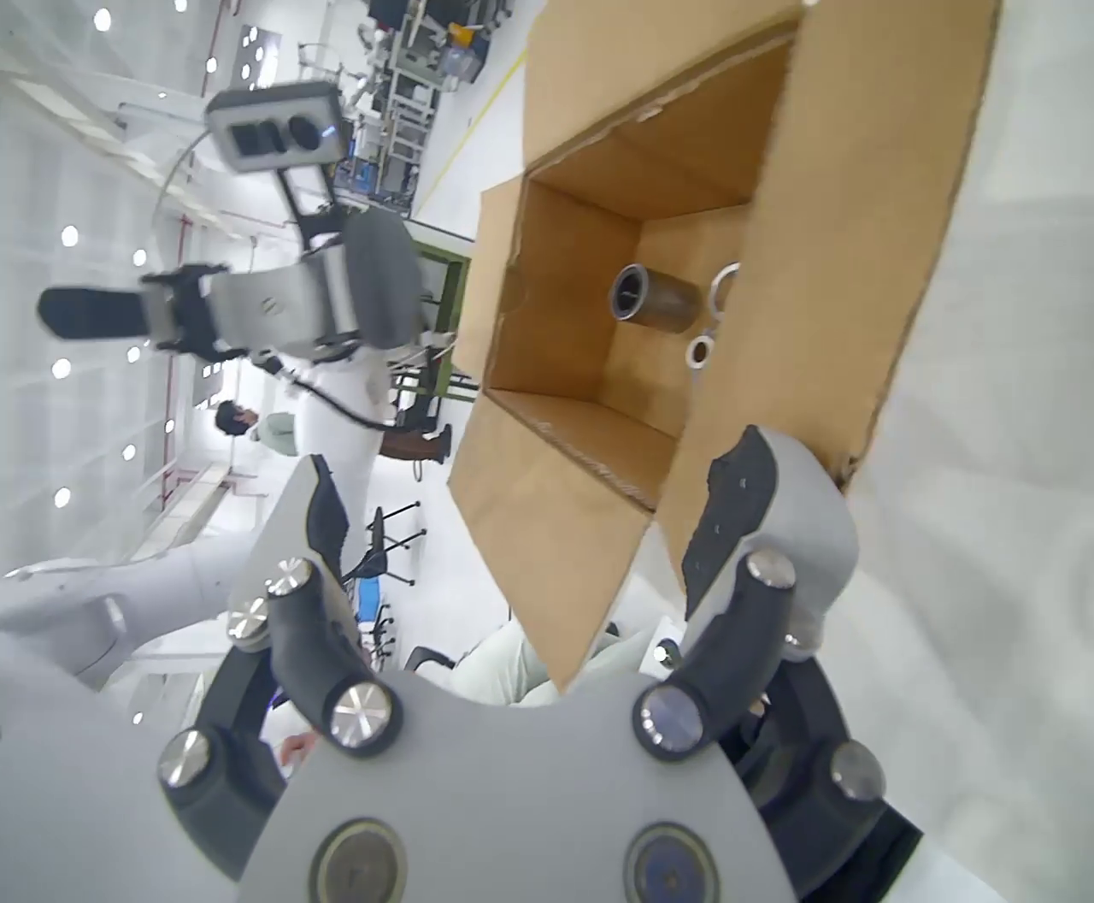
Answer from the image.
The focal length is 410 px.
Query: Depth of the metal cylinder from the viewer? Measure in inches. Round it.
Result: about 14 in
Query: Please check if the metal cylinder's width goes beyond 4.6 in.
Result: no
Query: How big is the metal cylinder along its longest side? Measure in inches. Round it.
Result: about 4 in
